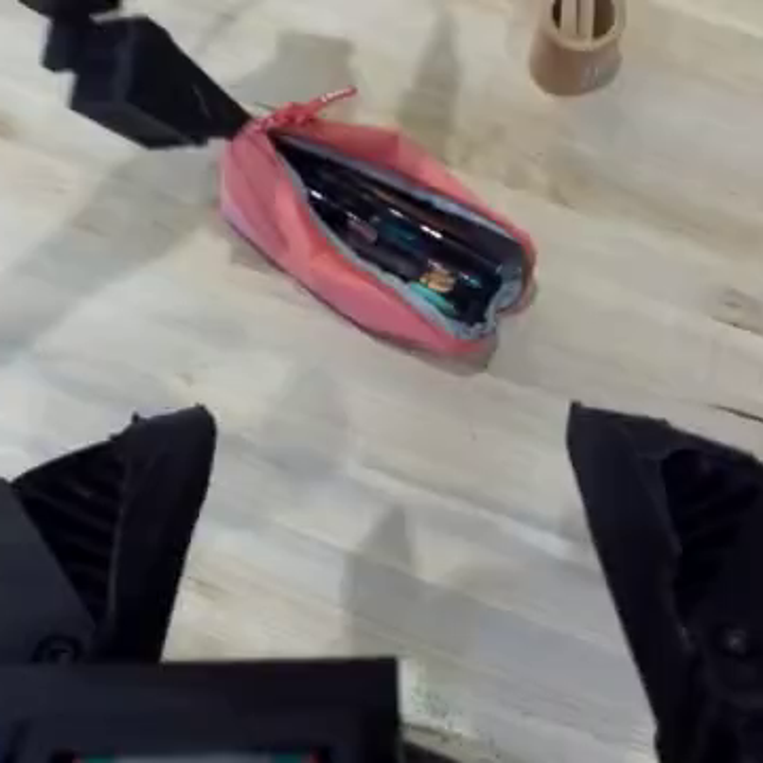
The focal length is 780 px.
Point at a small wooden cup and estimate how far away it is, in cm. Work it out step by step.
Position in the image: (577, 54)
Opposite edges: (533, 47), (617, 47)
Apparent size = 617 - 533 = 84 px
Actual size ≈ 5.8 cm
Depth = focal length × actual size / apparent size = 780 × 5.8 / 84 = 53.9 cm
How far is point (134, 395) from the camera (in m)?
0.54
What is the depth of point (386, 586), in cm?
51.0
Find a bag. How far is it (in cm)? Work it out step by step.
Position in the image: (350, 208)
Opposite edges: (315, 294), (431, 156)
Apparent size = √((431 - 315)² + (294 - 156)²) = 180 px
Actual size ≈ 11.7 cm
Depth = focal length × actual size / apparent size = 780 × 11.7 / 180 = 50.7 cm
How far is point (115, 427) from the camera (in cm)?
53.5
